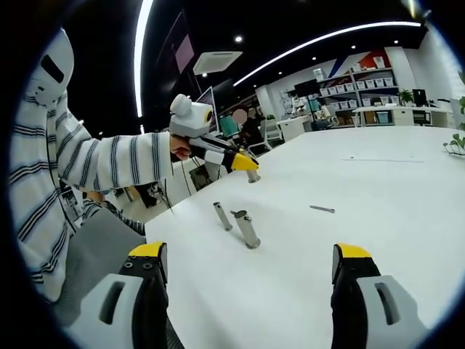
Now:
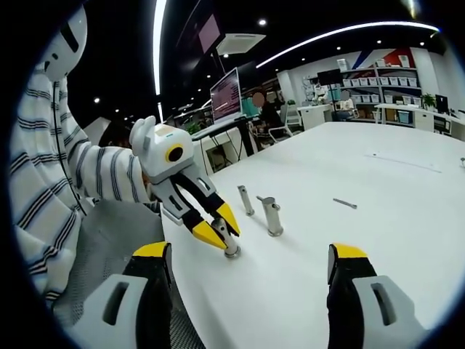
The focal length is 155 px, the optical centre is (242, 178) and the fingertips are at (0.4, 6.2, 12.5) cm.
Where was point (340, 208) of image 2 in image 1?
[318, 214]
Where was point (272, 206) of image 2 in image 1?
[245, 219]
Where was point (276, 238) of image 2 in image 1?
[254, 250]
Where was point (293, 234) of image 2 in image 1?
[270, 245]
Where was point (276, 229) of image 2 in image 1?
[253, 241]
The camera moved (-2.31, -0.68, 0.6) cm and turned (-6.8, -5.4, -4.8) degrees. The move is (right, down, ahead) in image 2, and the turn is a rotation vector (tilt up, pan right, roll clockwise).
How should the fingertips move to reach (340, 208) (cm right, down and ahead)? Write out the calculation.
Match in image 1: (318, 214)
Lens distortion: too large to triangulate
Estimated depth ≈ 23.3 cm
Right of the camera ≈ 17.5 cm
Down from the camera ≈ 5.4 cm
Offset = (right, down, depth) − fingertips = (17.5, 5.4, 23.3) − (0.4, 6.2, 12.5) = (17.1, -0.8, 10.8) cm
Between the fingers? no
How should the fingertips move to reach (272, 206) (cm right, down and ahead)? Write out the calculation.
Match in image 1: (245, 219)
Lens distortion: too large to triangulate
Estimated depth ≈ 21.2 cm
Right of the camera ≈ 4.2 cm
Down from the camera ≈ 4.0 cm
Offset = (right, down, depth) − fingertips = (4.2, 4.0, 21.2) − (0.4, 6.2, 12.5) = (3.8, -2.2, 8.7) cm
Between the fingers? no
